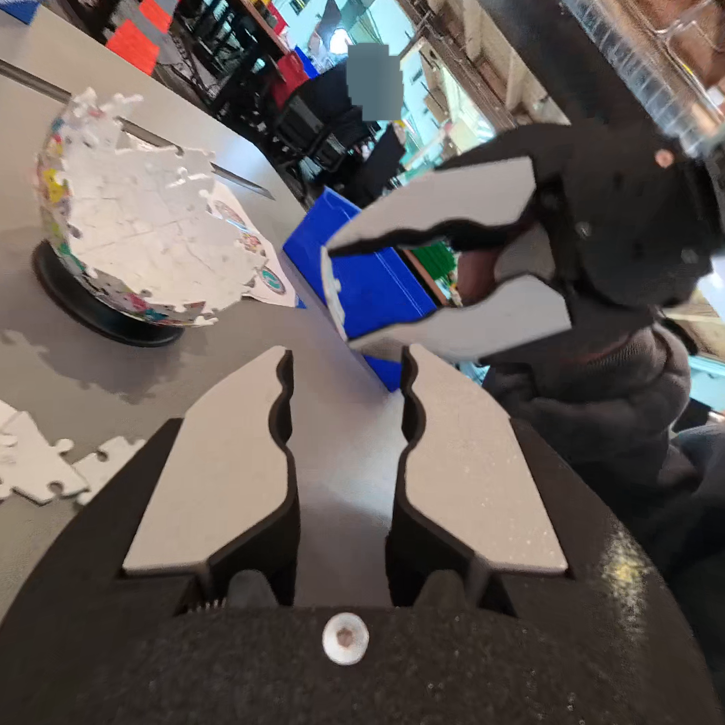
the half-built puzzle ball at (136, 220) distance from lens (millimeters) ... 259
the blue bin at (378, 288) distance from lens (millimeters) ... 506
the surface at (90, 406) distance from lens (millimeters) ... 182
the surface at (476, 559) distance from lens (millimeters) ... 62
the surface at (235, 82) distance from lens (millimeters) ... 3000
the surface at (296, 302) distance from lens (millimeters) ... 467
